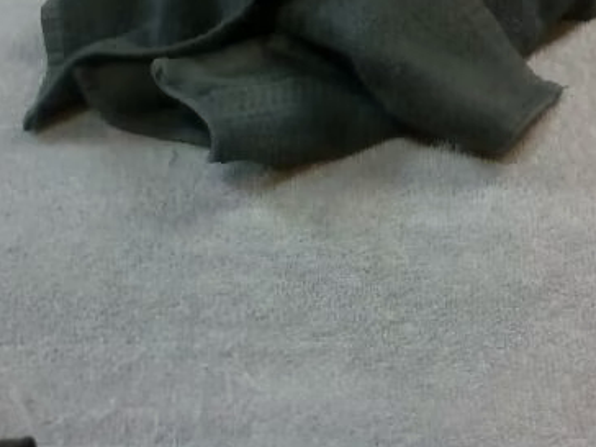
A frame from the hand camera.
(1) Work out whether the point at 164,38 or the point at 131,383 is the more distant one. Reply in plain English.
Solution: Of the point at 164,38 and the point at 131,383, the more distant from the viewpoint is the point at 164,38.
(2) Give me the range from the camera to the point at 511,84. Reply in plain English.
Solution: The point at 511,84 lies at roughly 19.5 in from the camera.
(3) is the point at 567,444 nearer to camera compared to the point at 431,221
Yes or no?
Solution: Yes.
(4) what is distance of the point at 187,357 to the camera
Reply in plain English.
Solution: Seen from the camera, the point at 187,357 lies at a depth of 16.5 in.
(5) Tell me if the point at 226,357 is beyond 21 in from the camera. Yes or no?
Solution: No.
